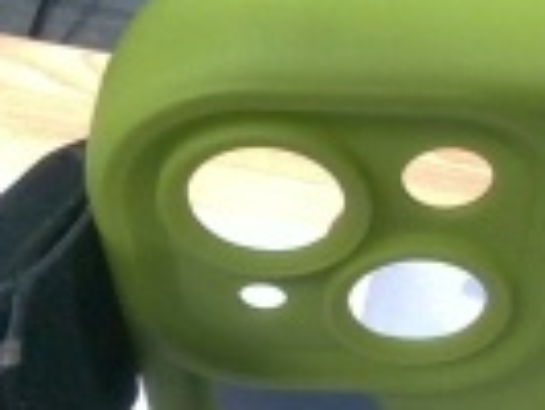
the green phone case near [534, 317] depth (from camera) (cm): 8
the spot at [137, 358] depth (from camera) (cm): 9
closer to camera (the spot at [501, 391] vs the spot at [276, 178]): spot at [501, 391]
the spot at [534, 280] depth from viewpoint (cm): 8
